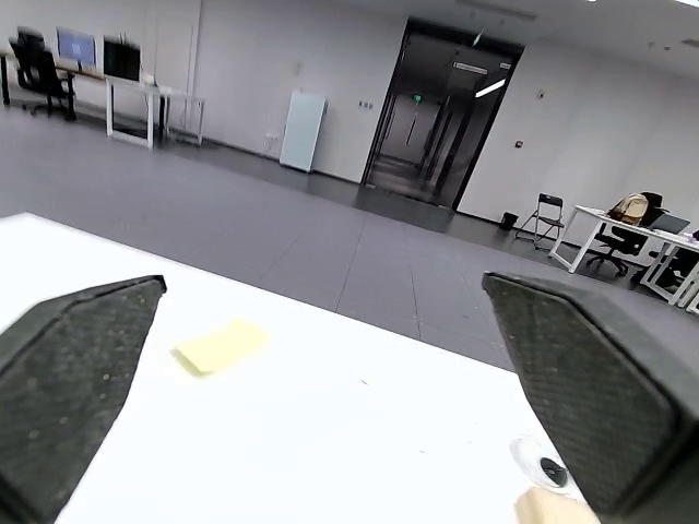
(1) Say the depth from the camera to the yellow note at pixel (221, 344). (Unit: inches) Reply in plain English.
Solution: It's about 13.7 inches away.
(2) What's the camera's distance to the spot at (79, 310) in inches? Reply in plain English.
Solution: The depth is 2.6 inches.
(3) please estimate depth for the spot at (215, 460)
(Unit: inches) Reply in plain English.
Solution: About 9.4 inches.
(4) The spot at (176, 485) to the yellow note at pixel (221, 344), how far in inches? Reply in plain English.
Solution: Estimated: 5.8 inches.
